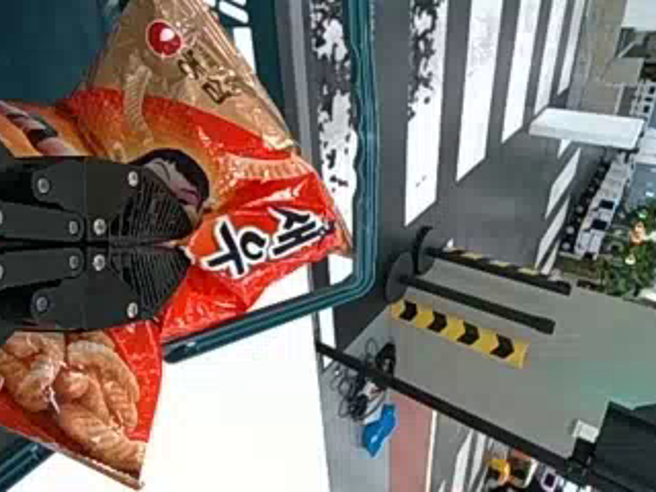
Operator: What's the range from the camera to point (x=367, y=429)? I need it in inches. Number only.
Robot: 114.0
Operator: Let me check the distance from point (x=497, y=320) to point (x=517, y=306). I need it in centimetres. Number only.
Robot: 22.9
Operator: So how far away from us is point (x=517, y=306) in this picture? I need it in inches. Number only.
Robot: 106.6
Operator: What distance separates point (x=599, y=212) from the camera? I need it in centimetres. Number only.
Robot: 877.6
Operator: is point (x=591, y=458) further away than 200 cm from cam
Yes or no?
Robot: No
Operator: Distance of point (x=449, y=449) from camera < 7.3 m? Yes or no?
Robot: Yes
